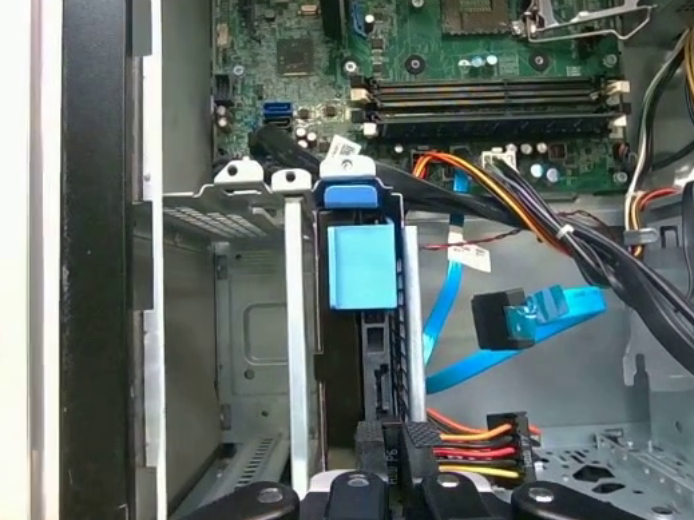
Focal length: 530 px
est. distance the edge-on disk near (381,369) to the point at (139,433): 73mm
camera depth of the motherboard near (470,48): 312mm
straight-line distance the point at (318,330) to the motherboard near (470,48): 224mm
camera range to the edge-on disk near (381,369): 169mm
